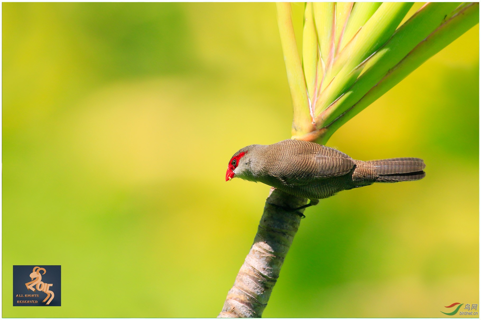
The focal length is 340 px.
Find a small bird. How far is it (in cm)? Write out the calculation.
Pixel: (316, 170)
Opposite edges: (228, 165), (424, 174)
Apparent size = sqrt((424 - 228)^2 + (174 - 165)^2) = 196 px
True size ≈ 10.8 cm
Depth = focal length * true size / apparent size = 340 * 10.8 / 196 = 18.7 cm
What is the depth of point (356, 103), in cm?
17.6
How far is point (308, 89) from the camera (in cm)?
18.0
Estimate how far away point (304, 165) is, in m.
0.183
